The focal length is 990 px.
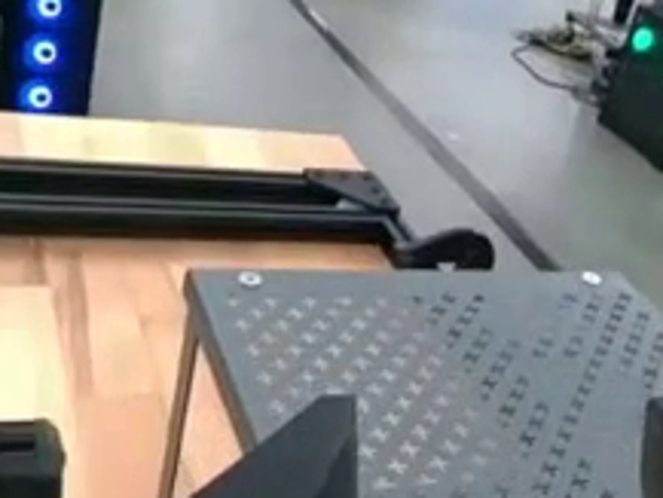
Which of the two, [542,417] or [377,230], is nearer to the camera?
[542,417]

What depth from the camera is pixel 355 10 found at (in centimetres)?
418.6

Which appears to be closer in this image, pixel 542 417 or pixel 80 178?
pixel 542 417

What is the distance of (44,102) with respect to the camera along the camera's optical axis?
2.52m

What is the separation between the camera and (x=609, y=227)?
290.7cm

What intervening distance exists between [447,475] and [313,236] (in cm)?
41.5

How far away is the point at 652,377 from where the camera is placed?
406 mm

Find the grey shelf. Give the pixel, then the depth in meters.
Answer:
(514, 462), 0.340 meters

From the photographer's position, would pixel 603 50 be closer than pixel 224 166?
No

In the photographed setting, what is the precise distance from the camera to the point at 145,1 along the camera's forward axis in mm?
3716

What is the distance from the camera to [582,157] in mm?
3360

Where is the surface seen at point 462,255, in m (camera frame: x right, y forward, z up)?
(0.094, 0.699, -0.004)

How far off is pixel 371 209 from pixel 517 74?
3.37 m

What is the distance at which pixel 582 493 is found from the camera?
0.33 m

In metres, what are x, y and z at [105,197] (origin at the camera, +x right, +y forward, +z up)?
(-0.153, 0.698, 0.035)

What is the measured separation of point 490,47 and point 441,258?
3.67 metres

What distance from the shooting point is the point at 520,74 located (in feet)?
13.08

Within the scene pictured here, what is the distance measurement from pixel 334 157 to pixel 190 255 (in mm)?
235
